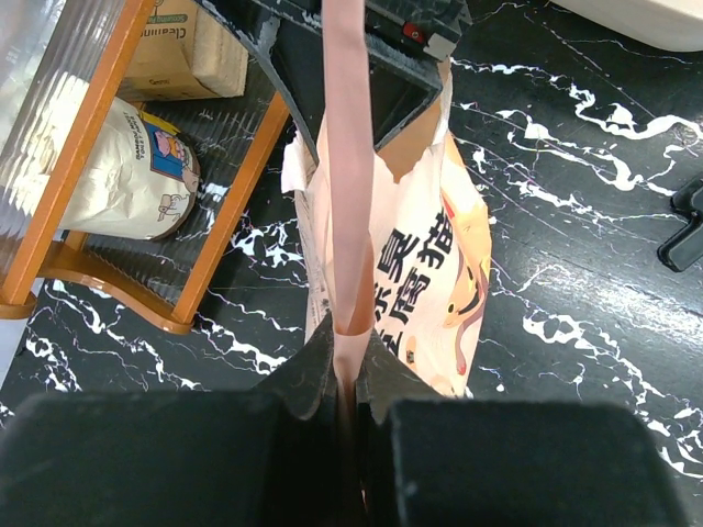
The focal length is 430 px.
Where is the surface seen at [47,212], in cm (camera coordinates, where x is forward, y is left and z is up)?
(29.3, 21.1, 3.8)

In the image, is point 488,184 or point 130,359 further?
point 130,359

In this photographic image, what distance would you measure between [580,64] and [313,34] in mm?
301

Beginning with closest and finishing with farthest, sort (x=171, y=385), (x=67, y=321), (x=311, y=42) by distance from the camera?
(x=311, y=42), (x=171, y=385), (x=67, y=321)

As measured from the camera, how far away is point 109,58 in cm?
28.7

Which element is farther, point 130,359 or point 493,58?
point 130,359

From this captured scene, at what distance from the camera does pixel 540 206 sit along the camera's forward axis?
1.132 feet

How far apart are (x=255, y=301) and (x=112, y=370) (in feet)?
0.635

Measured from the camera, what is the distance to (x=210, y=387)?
428mm

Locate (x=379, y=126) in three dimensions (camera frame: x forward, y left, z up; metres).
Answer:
(0.171, -0.011, 0.056)

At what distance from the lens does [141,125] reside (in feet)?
1.166

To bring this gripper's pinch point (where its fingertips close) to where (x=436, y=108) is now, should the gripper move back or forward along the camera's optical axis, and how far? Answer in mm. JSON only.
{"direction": "forward", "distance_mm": 19}

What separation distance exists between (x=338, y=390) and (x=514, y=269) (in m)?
0.298

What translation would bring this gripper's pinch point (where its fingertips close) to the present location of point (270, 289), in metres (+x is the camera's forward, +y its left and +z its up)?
(0.265, 0.078, -0.002)

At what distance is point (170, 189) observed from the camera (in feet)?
1.267

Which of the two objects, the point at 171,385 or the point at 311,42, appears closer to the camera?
the point at 311,42

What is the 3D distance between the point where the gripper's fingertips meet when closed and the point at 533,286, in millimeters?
243

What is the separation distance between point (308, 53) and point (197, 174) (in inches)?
12.24

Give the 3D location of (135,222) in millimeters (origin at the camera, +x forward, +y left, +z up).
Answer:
(371, 189, 39)

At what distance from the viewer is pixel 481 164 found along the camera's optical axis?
0.362 meters

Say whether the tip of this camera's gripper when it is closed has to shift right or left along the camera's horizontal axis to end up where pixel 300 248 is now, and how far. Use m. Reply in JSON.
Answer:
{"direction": "left", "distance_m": 0.048}

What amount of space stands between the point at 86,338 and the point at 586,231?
520 millimetres

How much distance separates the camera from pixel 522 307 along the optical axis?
1.129 ft

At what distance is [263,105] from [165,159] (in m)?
0.116

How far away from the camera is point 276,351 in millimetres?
408

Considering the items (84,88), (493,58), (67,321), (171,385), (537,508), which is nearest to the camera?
(537,508)

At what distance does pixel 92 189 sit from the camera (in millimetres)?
317
